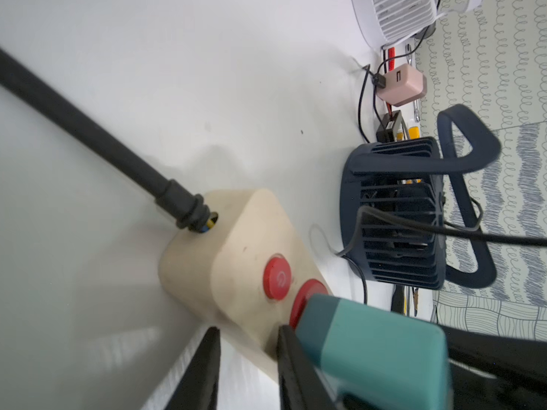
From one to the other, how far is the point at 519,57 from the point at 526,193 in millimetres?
258

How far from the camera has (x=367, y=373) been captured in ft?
0.28

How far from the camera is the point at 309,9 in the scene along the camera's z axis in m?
0.19

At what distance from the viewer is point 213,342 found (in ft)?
0.28

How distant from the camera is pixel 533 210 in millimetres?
567

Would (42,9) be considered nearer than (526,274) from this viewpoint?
Yes

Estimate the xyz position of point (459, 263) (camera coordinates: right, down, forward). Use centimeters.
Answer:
(44.3, 13.2, 65.5)

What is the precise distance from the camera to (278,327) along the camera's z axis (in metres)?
0.10

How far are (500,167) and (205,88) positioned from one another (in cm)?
70.2

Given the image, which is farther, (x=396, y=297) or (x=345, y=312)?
(x=396, y=297)

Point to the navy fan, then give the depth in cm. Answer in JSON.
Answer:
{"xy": [395, 220], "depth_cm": 20.4}

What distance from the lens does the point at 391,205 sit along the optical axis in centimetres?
20.9

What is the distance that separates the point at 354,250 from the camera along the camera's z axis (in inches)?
8.82

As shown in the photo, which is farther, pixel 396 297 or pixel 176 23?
pixel 396 297

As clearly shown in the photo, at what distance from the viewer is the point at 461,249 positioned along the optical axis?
2.128ft

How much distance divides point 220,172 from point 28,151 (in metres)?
0.07

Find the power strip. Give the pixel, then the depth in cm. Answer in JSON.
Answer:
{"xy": [237, 251], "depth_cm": 8.2}

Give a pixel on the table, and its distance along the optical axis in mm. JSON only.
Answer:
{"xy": [245, 58], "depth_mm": 128}

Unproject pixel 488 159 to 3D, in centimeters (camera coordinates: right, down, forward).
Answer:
(13.1, -2.6, 16.7)

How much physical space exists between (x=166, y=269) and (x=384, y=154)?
0.19 metres
